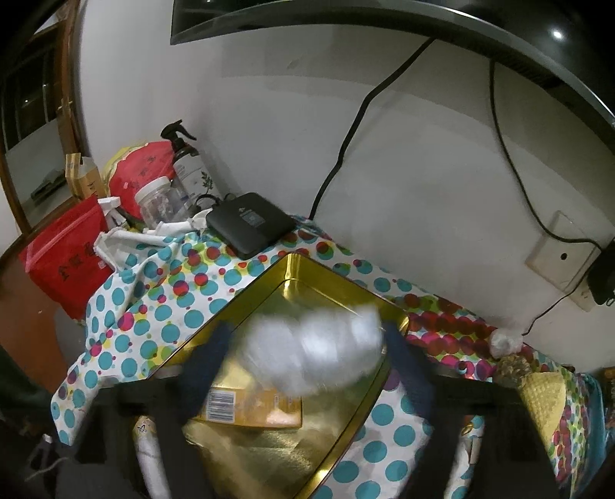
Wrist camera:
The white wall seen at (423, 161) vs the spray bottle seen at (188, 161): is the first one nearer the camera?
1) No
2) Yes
2
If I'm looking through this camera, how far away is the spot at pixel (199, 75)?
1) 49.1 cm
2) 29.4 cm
2
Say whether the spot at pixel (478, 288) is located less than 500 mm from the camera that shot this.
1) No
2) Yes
2
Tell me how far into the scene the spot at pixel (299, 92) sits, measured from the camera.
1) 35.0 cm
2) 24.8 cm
2
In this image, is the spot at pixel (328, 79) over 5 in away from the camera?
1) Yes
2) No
1
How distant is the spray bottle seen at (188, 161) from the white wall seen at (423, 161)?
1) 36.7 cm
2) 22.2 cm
1
